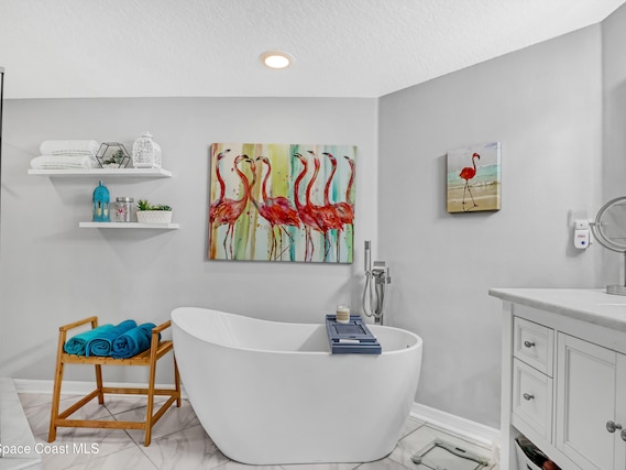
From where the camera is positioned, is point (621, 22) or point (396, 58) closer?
point (621, 22)

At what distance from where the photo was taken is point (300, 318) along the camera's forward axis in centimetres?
270

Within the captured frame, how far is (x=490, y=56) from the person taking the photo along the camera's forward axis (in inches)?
85.4

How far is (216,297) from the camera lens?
2717 mm

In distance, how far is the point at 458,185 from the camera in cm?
228

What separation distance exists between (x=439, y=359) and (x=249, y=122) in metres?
2.10

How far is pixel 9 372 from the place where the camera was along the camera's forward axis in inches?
107

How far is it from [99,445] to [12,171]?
6.92ft

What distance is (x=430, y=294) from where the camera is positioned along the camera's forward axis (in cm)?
243

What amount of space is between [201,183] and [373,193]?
4.17 feet

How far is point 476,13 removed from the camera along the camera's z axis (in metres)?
1.77

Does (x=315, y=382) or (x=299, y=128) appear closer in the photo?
(x=315, y=382)

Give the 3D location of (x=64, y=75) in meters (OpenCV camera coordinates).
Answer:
(-1.65, -1.06, 2.41)

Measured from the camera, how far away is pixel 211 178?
271 cm

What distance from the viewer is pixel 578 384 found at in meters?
1.09

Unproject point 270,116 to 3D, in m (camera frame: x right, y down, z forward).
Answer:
(-0.32, -0.88, 2.74)

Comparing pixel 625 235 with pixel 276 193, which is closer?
pixel 625 235

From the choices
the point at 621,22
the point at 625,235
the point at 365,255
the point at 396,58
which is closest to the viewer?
the point at 625,235

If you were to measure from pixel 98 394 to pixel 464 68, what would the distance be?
317 centimetres

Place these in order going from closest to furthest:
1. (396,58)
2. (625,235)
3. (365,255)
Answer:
(625,235)
(396,58)
(365,255)

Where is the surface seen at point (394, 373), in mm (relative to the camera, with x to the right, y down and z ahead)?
(398, 680, 1835)

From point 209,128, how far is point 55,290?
1.68m

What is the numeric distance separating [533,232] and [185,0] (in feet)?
6.86
